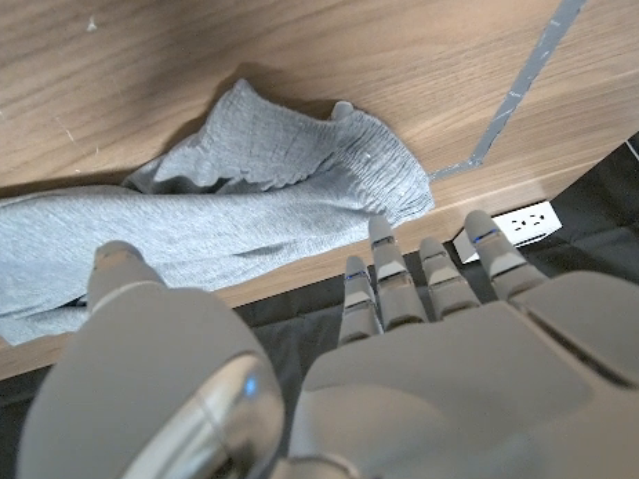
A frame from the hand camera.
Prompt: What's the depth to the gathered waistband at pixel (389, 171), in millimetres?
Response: 238 millimetres

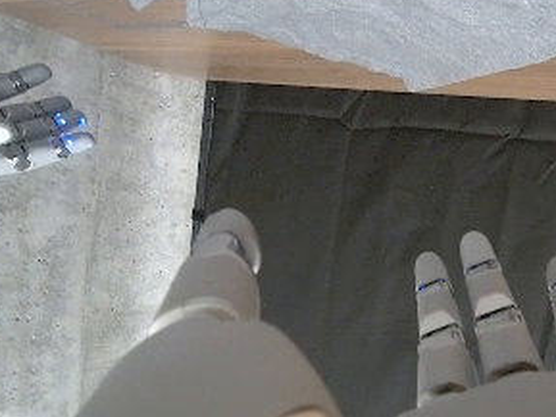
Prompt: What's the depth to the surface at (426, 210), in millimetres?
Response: 621 millimetres

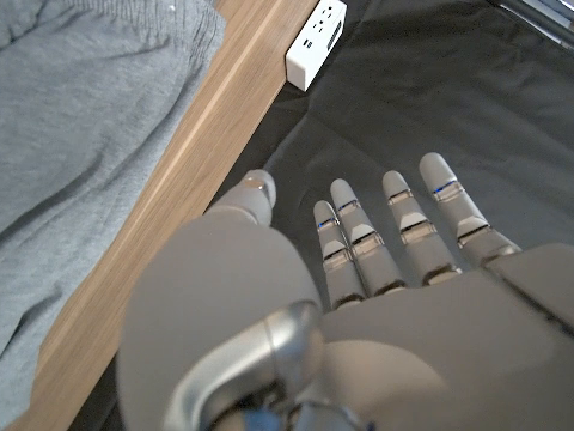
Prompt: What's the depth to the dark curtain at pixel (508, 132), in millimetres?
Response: 486 millimetres

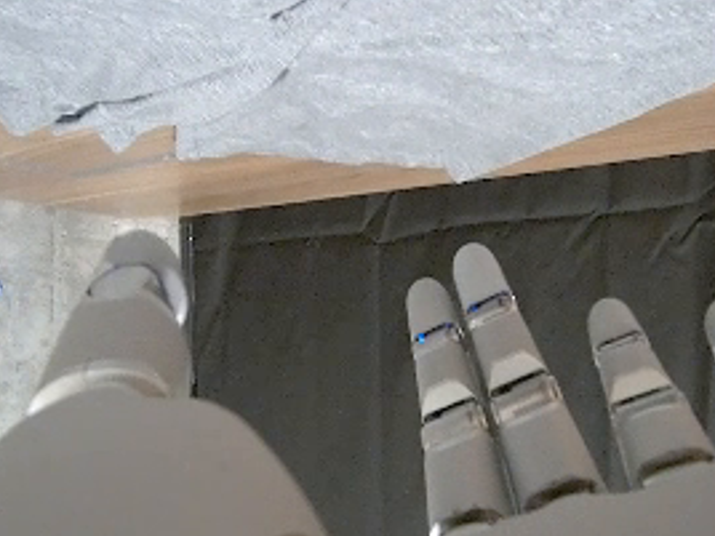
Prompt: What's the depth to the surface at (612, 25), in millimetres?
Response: 306 millimetres

